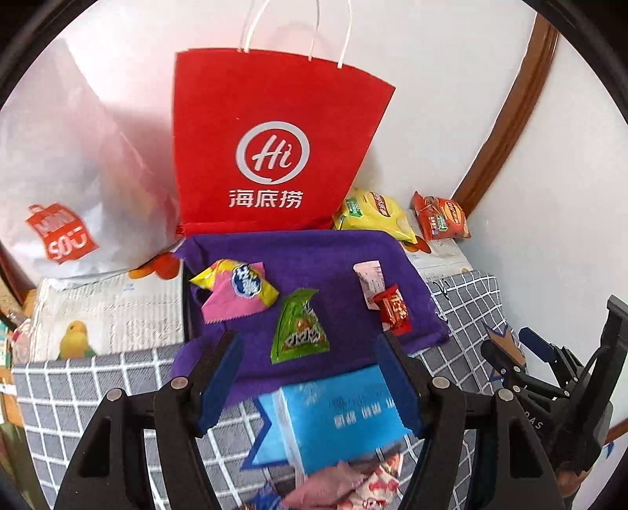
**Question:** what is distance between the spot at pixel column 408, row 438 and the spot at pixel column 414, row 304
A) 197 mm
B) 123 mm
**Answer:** A

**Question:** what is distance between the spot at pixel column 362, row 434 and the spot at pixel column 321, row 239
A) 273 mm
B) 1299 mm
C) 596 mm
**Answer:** A

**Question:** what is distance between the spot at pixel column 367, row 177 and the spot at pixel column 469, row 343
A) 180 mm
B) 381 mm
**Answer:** B

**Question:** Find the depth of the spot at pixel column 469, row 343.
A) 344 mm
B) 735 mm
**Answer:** A

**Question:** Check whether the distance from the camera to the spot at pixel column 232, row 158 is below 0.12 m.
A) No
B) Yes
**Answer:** A

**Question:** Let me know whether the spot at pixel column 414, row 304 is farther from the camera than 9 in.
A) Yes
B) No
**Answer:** A

